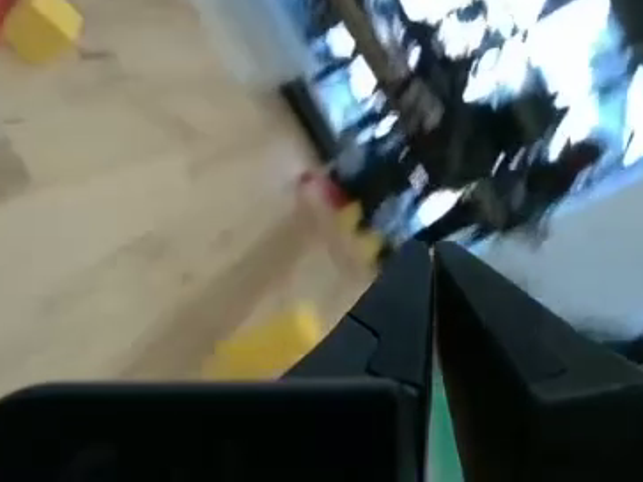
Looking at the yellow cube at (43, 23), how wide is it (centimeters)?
4.0 centimeters wide.

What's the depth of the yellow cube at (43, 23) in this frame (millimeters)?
314 millimeters.

